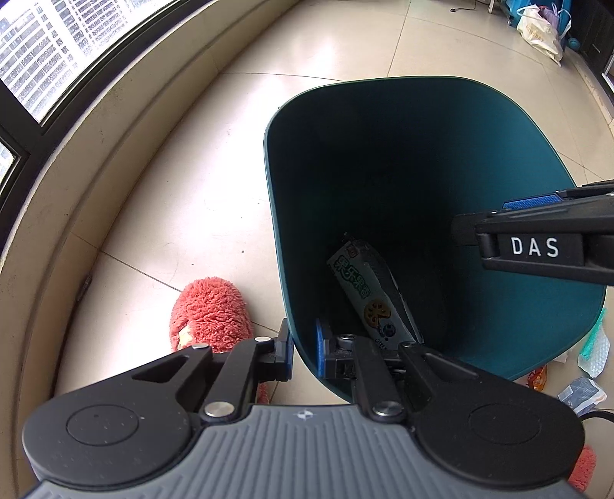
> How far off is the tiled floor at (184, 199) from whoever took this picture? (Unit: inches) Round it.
20 inches
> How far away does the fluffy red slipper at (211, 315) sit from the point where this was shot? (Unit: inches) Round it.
13 inches
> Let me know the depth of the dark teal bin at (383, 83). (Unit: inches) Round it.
7 inches
